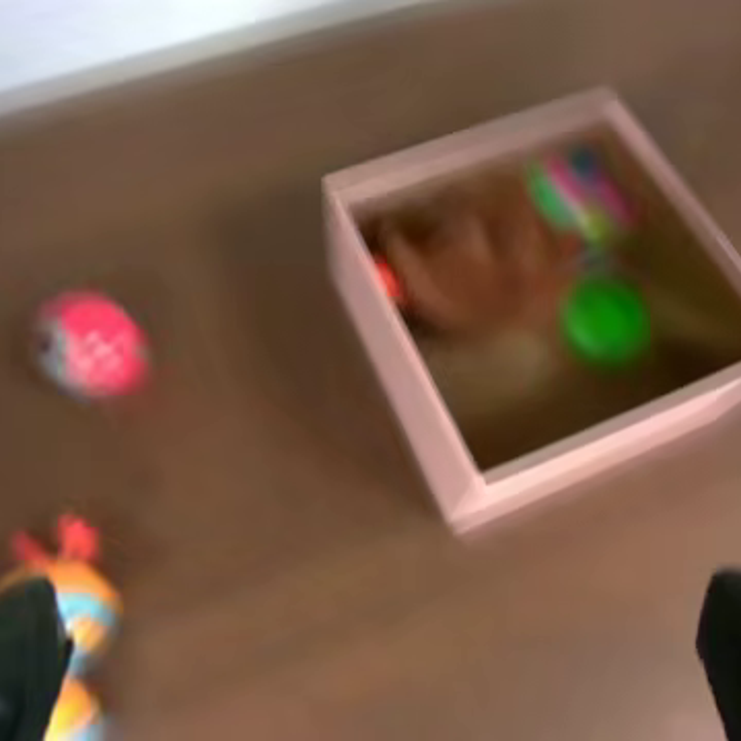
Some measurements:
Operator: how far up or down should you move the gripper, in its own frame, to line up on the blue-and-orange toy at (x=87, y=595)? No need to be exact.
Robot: Down by 18 cm.
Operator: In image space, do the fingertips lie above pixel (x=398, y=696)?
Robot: Yes.
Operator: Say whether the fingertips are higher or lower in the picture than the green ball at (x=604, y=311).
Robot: Lower.
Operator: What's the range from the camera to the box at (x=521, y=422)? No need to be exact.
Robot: 43 cm.
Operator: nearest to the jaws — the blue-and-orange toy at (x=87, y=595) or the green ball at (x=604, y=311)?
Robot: The blue-and-orange toy.
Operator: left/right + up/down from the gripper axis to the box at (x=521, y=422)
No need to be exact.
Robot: Right by 8 cm; down by 14 cm.
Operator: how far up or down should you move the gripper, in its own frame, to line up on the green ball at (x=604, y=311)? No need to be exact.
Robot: Down by 8 cm.
